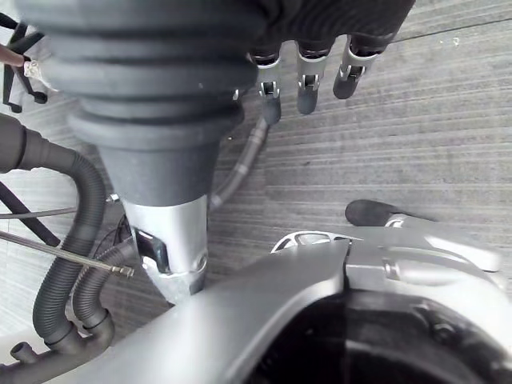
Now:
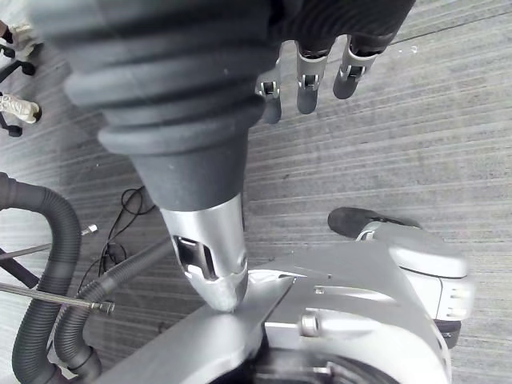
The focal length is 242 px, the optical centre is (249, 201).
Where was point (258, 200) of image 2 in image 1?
[275, 185]
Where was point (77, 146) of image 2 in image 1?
hidden
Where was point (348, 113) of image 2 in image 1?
[379, 103]
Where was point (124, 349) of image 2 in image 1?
[131, 316]
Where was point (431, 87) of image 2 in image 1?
[470, 82]
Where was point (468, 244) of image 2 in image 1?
[488, 248]
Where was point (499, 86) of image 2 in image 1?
out of view
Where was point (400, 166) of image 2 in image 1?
[427, 162]
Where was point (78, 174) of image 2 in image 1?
hidden
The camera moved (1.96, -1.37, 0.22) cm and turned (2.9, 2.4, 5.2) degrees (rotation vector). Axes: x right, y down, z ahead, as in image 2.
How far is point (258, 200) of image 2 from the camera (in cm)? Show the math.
Same point in image 1: (275, 185)
Lens distortion: small
Corrected for the turn = (275, 185) rotated by (-2.9, -2.4, -5.2) degrees = (264, 195)
Parallax in x = 264 − 258 = 6 px, too small to triangulate
Estimated depth ≈ 74.9 cm
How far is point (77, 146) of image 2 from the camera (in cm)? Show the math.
Same point in image 1: hidden, so can't triangulate
Estimated depth ≈ 121.2 cm
